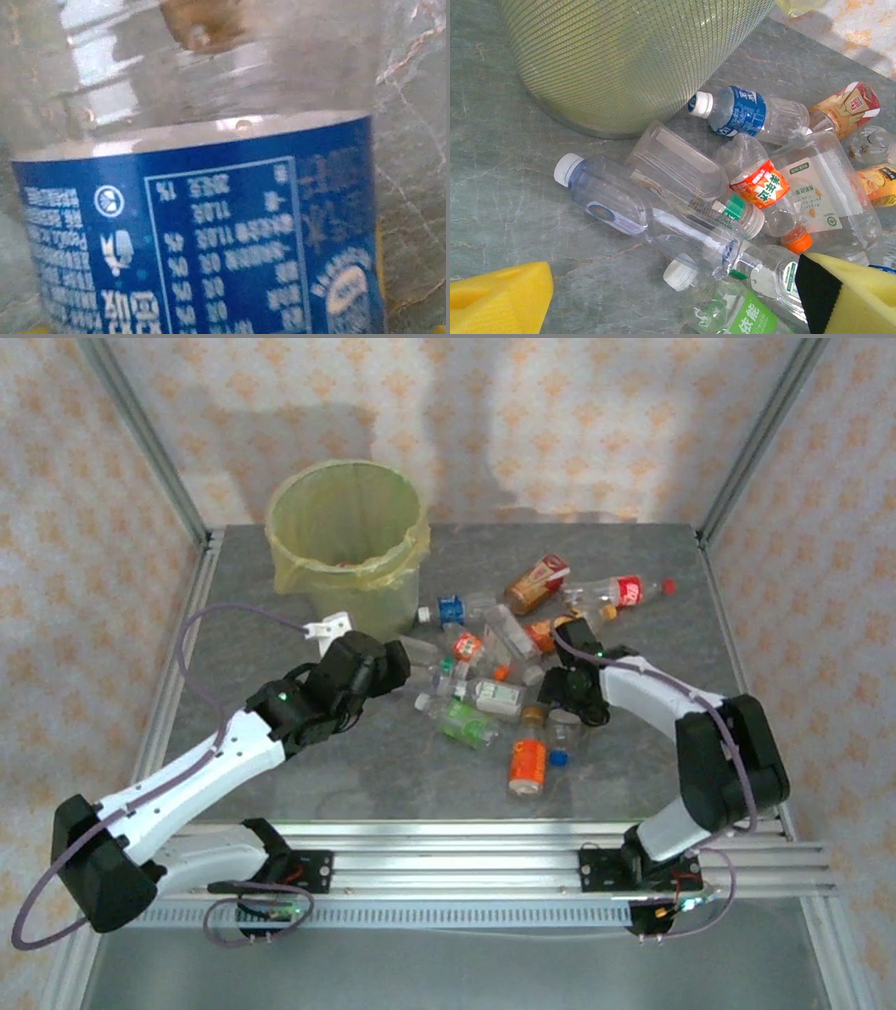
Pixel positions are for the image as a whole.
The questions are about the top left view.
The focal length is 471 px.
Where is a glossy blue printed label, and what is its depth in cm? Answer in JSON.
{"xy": [213, 249], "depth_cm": 5.3}
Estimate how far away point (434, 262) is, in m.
0.112
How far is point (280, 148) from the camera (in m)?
0.056
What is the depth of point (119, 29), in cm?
10.4
